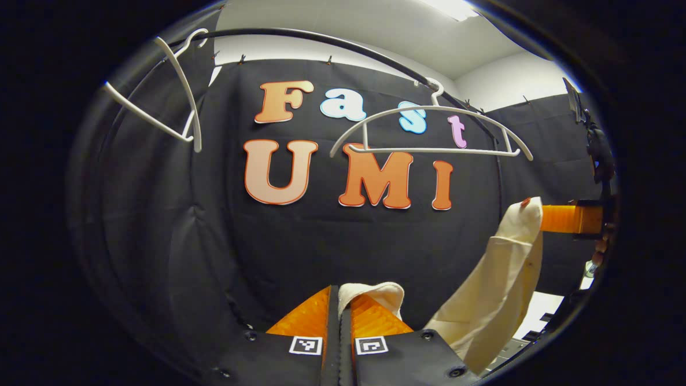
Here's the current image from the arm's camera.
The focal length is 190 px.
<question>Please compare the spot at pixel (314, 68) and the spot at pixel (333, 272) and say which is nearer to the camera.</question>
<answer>The spot at pixel (333, 272)</answer>
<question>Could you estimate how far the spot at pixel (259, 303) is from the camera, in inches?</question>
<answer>27 inches</answer>
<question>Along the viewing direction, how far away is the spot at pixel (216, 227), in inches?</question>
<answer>27 inches</answer>
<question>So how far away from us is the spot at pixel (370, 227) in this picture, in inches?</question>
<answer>31 inches</answer>
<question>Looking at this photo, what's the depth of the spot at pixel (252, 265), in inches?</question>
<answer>28 inches</answer>
